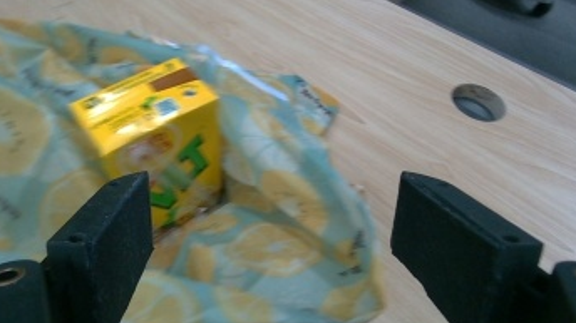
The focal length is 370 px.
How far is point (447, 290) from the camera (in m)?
0.079
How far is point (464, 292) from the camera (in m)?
0.074
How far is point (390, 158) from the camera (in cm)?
30.2
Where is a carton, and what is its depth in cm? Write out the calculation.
Pixel: (149, 133)
Edge pixels: (108, 174), (216, 113)
Apparent span = √((216 - 108)² + (174 - 113)²) = 124 px
Actual span ≈ 6.3 cm
Depth = focal length · actual span / apparent span = 370 · 6.3 / 124 = 18.8 cm
